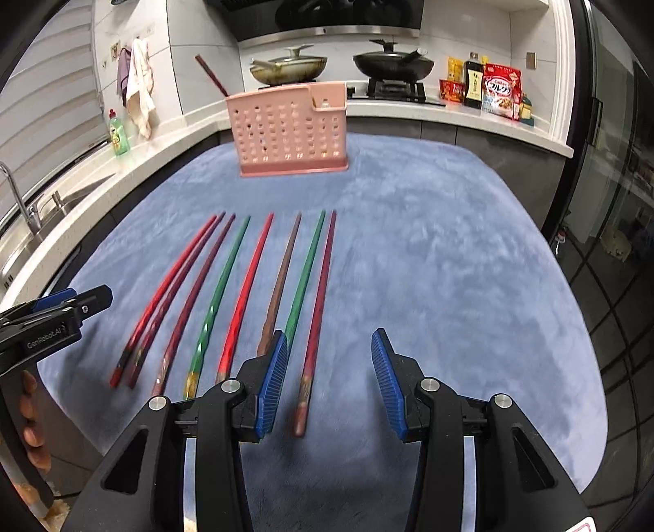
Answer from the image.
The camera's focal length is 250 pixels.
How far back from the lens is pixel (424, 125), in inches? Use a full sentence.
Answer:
The camera is separated from pixel (424, 125) by 25.6 inches.
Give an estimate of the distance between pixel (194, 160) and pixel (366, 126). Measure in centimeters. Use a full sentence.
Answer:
Going straight from pixel (194, 160) to pixel (366, 126) covers 51.2 centimeters.
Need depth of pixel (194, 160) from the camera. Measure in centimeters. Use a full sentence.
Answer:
The depth of pixel (194, 160) is 52.6 centimeters.
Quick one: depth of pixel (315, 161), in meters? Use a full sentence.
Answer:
Measured from the camera, pixel (315, 161) is 0.375 meters away.
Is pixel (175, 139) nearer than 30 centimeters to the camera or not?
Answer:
no
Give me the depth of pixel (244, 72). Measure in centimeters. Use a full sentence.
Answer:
Measured from the camera, pixel (244, 72) is 98.4 centimeters away.
